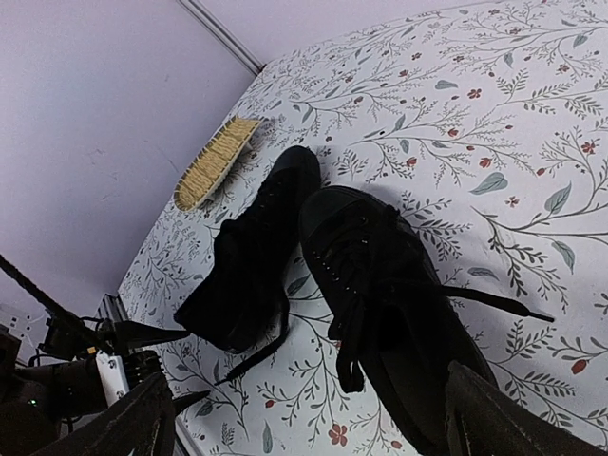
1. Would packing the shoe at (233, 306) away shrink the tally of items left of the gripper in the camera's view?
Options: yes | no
yes
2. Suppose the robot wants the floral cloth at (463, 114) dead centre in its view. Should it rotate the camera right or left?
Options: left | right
right
